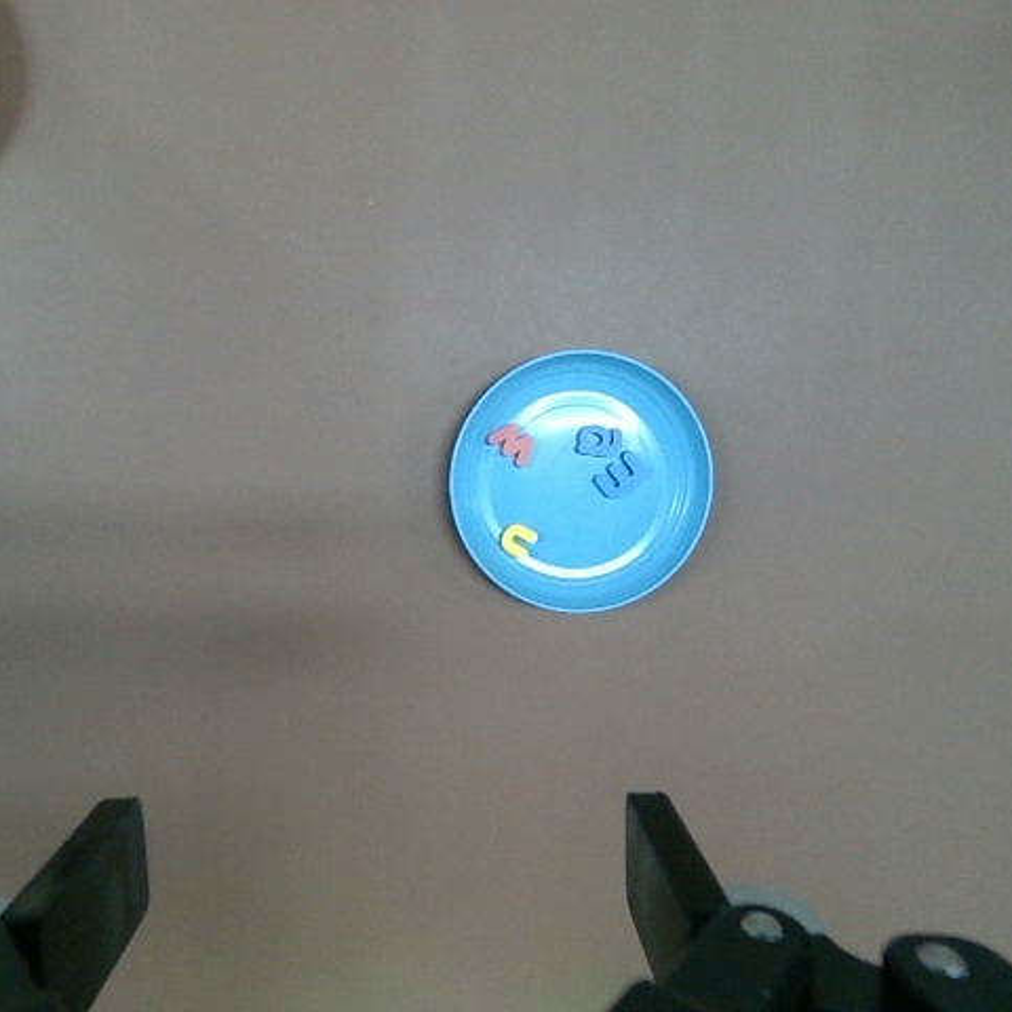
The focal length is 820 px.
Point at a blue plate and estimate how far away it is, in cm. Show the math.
Pixel: (585, 458)
Edges: (450, 480), (713, 480)
Size in the image = 713 − 450 = 263 px
Physical size ≈ 19.7 cm
Depth = focal length × physical size / size in the image = 820 × 19.7 / 263 = 61.4 cm
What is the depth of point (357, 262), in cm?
60.9
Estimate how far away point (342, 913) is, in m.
0.676
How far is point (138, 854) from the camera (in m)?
0.147
